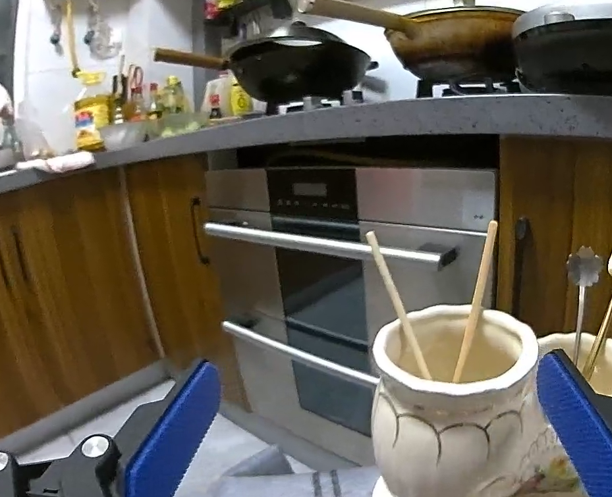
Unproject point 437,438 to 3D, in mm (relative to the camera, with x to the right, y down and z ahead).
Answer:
(57, 88, 166)

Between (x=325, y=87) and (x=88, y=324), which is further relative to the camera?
(x=88, y=324)

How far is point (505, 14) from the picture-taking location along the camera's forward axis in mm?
525

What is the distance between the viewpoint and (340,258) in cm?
61.9

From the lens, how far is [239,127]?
662 mm

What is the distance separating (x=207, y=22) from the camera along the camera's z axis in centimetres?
137.8

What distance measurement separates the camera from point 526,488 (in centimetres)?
18.1

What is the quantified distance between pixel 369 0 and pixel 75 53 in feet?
3.93

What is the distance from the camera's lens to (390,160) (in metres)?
0.59

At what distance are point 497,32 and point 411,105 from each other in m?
0.28

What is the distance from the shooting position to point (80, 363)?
3.537 ft

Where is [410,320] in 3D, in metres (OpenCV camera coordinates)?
(0.059, 0.041, 0.223)

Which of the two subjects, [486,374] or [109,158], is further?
[109,158]

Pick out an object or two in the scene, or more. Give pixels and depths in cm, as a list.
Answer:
- cream two-cup ceramic holder (446,445): 16.4 cm
- steel oven (348,274): 61.8 cm

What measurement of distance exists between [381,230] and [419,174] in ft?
0.33

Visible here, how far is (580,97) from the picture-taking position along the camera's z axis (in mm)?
308

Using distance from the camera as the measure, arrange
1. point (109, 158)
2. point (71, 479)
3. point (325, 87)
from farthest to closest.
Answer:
1. point (109, 158)
2. point (325, 87)
3. point (71, 479)

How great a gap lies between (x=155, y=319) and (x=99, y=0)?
135.1 cm
